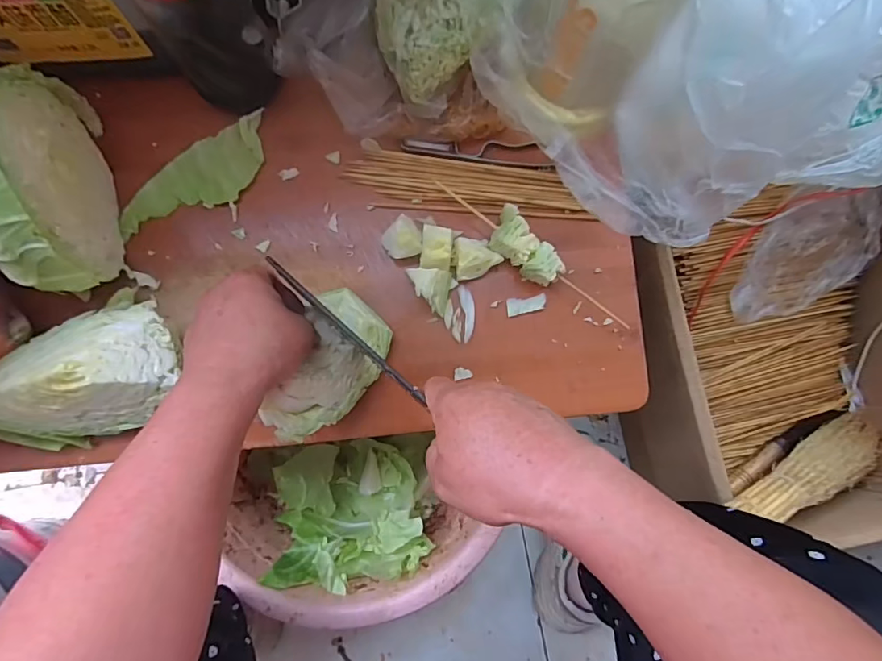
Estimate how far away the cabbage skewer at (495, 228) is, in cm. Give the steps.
Endpoints: (435, 181), (629, 330)
Actual size: about 21.9 cm
Apparent size = sqrt((629 - 435)^2 + (330 - 181)^2) = 245 px
Focal length: about 500 px
Distance from the camera = focal length * actual size / apparent size = 500 * 21.9 / 245 = 44.7 cm
